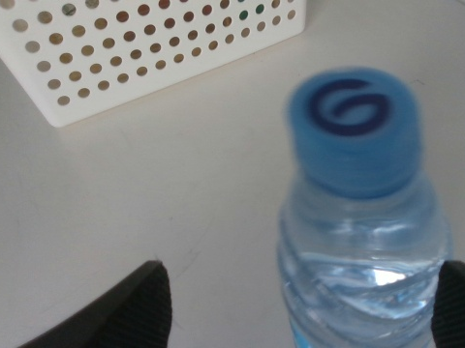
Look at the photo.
Moving forward 4 inches along where it's aimed, does the hand stay short of the dustbin near <156, 53>? Return JSON. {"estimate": true}
Which direction and how far sideways to align the fingertips with the dustbin near <156, 53>? I need it in inches. Return JSON. Use signs: + is right. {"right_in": -4.1}
